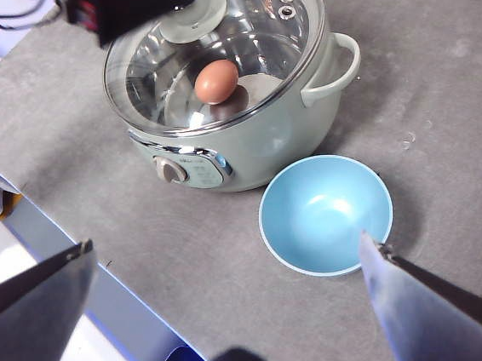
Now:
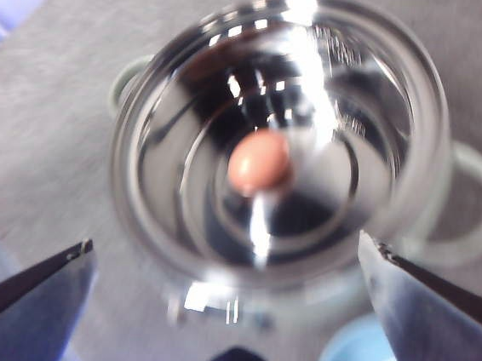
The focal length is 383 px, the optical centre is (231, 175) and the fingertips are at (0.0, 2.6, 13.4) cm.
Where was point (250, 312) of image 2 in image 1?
[212, 151]
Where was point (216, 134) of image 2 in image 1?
[190, 74]
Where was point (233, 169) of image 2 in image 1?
[200, 86]
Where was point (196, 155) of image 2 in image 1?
[176, 88]
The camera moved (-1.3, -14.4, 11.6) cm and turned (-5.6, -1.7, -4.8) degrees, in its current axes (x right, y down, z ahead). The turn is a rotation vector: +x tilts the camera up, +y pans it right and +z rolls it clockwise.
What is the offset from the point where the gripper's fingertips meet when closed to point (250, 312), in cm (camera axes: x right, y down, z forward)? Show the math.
Match in image 1: (212, 151)
Lens distortion: small
Corrected for the turn = (212, 151) rotated by (5.6, 1.7, 4.8) degrees = (227, 112)
Parallax in y = 112 − 312 = -200 px
Pixels from centre = 112 − 175 = -63 px
Depth = (focal length × move down − pixels from centre × move ahead) / parallax = (383 × (-14.4) − (-63) × 11.6) / (-200) = (-5515.2 − (-730.8)) / (-200) = -4784.4 / (-200) = 23.9 cm
Right of the camera = (x − centre x) × depth / focal length = (250 − 231) × 23.9 / 383 = 1.2 cm
Down from the camera = (y − centre y) × depth / focal length = (312 − 175) × 23.9 / 383 = 8.5 cm
From the fingertips = (right, down, depth) − fingertips = (1.2, 8.5, 23.9) − (0.0, 2.6, 13.4) = (1.2, 5.9, 10.5) cm
Between the fingers? no
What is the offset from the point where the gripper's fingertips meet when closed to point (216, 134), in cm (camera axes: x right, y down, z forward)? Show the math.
Match in image 1: (190, 74)
Lens distortion: small
Corrected for the turn = (190, 74) rotated by (5.6, 1.7, 4.8) degrees = (211, 30)
Parallax in y = 30 − 134 = -104 px
Pixels from centre = 30 − 175 = -145 px
Depth = (focal length × move down − pixels from centre × move ahead) / parallax = (383 × (-14.4) − (-145) × 11.6) / (-104) = (-5515.2 − (-1682)) / (-104) = -3833.2 / (-104) = 36.9 cm
Right of the camera = (x − centre x) × depth / focal length = (216 − 231) × 36.9 / 383 = -1.4 cm
Down from the camera = (y − centre y) × depth / focal length = (134 − 175) × 36.9 / 383 = -4.0 cm
From the fingertips = (right, down, depth) − fingertips = (-1.4, -4.0, 36.9) − (0.0, 2.6, 13.4) = (-1.4, -6.6, 23.5) cm
Between the fingers? no
